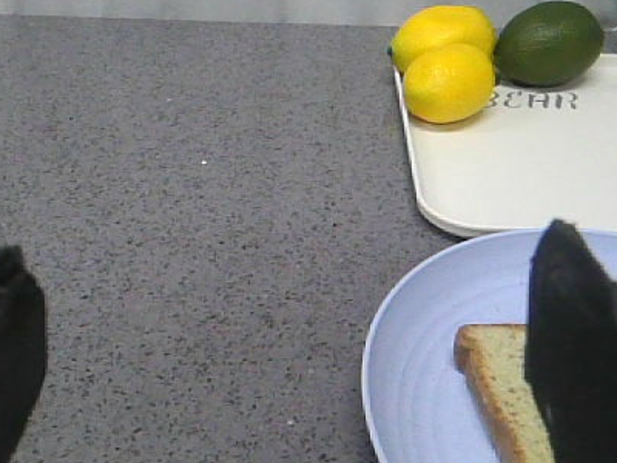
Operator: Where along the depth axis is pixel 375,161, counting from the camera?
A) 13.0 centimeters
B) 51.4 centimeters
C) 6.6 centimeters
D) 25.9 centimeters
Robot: B)
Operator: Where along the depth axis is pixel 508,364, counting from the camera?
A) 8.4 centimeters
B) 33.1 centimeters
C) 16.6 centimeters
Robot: B)
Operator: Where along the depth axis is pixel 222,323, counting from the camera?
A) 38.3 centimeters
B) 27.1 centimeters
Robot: A)
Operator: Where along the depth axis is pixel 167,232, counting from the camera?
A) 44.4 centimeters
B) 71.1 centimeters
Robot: A)
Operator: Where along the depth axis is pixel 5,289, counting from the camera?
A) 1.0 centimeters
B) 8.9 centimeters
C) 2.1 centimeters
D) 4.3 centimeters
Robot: B)
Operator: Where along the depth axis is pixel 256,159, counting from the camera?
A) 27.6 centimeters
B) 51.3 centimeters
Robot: B)
